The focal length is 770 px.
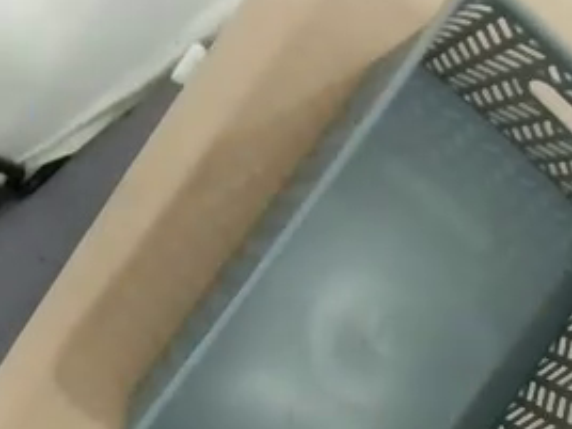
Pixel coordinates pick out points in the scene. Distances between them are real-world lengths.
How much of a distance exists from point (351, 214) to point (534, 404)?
16.8cm

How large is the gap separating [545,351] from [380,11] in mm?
240

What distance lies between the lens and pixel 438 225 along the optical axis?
474 millimetres

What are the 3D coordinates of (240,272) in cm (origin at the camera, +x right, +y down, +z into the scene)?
(-2.2, 2.7, 37.0)

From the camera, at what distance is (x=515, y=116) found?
0.450m

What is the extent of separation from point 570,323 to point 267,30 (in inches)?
10.56

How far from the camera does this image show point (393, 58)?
0.388m

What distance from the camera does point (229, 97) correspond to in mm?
449

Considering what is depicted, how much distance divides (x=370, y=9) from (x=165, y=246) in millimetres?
190

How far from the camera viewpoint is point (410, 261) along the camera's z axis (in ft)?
1.547

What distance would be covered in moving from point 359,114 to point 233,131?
10.7cm

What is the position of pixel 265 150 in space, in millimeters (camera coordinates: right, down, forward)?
(-11, -38, 454)

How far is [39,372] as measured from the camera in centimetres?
43.0

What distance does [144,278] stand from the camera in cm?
44.2

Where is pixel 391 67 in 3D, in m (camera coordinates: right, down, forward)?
(0.052, -0.071, 0.370)

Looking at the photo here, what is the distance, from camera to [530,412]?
464mm

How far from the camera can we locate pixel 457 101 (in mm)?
475

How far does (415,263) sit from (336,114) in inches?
4.01
